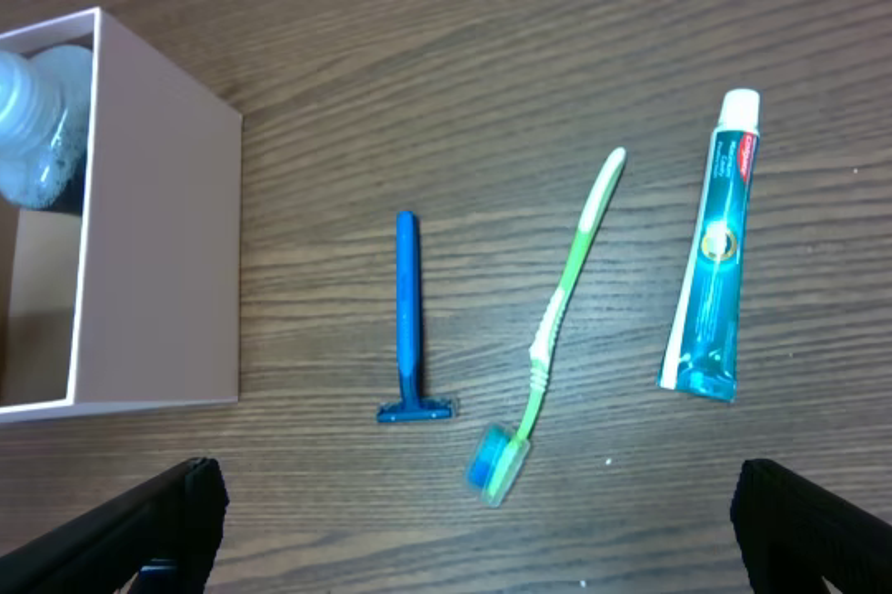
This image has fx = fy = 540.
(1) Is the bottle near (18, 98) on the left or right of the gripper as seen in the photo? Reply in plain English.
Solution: To center on the bottle near (18, 98), the arm must translate left.
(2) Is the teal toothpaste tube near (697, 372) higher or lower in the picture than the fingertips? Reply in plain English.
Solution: In the picture, the teal toothpaste tube near (697, 372) appears higher than the fingertips.
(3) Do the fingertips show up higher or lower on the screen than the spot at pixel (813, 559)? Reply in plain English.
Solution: The fingertips are higher in the picture.
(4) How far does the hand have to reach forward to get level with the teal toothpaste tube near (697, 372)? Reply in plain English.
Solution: Projected onto the approach axis, the distance from the fingertips to the teal toothpaste tube comes to 5.4 inches.
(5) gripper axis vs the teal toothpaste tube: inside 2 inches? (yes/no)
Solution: No
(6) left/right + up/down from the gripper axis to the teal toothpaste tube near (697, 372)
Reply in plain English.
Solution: To line the gripper up with the teal toothpaste tube near (697, 372) in its own frame, it should move 4.0 inches to the right and 2.5 inches down.
